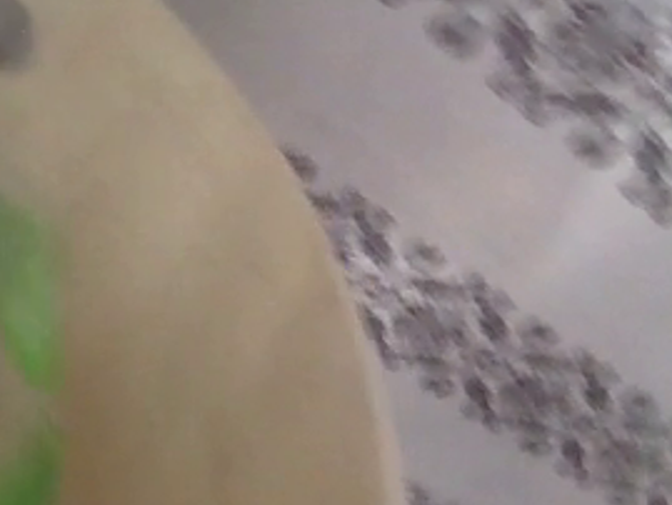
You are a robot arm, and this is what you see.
Measured from the camera, pixel <525, 251> is 34.7 cm away.
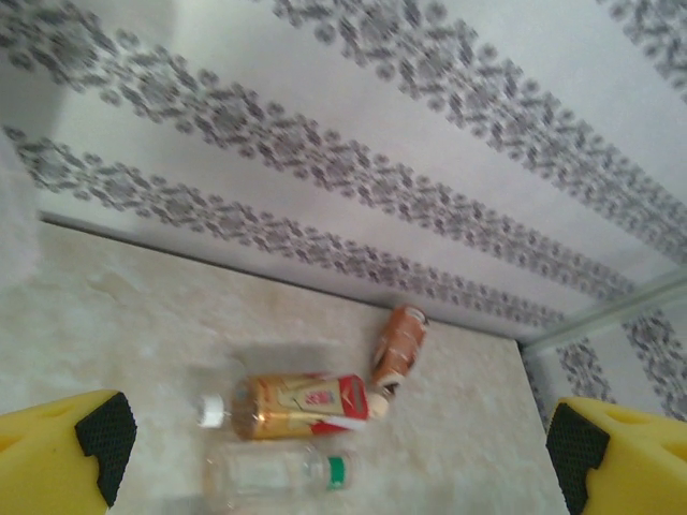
Measured from the camera, pixel <151, 223> is 47.1 cm away.
